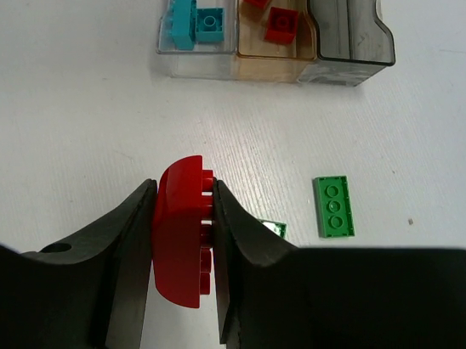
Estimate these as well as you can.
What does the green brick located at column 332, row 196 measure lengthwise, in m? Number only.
0.063
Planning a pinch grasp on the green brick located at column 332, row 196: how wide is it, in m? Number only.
0.035
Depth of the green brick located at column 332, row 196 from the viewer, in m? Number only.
0.351
